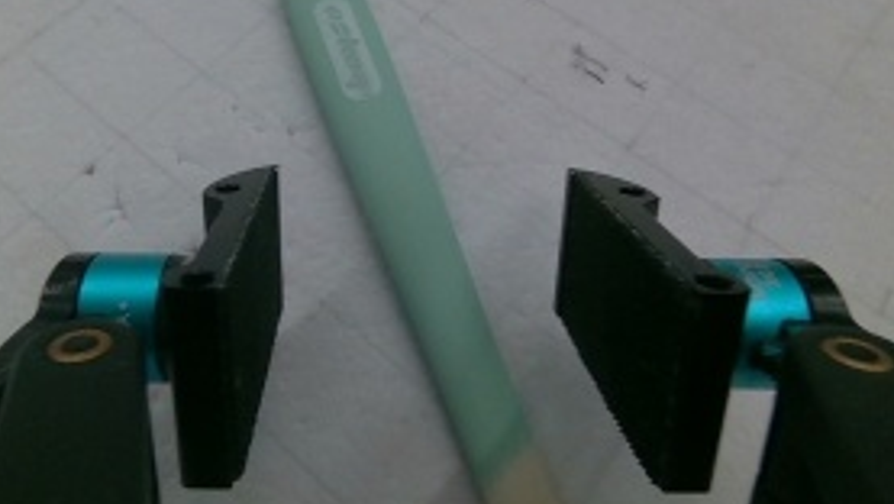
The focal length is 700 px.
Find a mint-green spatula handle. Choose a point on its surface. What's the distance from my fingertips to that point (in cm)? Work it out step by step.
Where the fingertips would meet: at (415, 237), depth ~ 11.4 cm
Mint-green spatula handle: at (398, 176), depth ~ 12.0 cm
Forward = object depth - fingertip depth = 12.0 - 11.4 = 0.6 cm
Right of the fingertips ~ -0.2 cm
Down from the fingertips ~ -1.0 cm
Distance = sqrt(forward**2 + right**2 + down**2) = sqrt(0.6**2 + (-0.2)**2 + (-1.0)**2) = 1.2 cm
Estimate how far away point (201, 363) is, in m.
0.07
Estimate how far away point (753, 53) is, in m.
0.14
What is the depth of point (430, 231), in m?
0.12
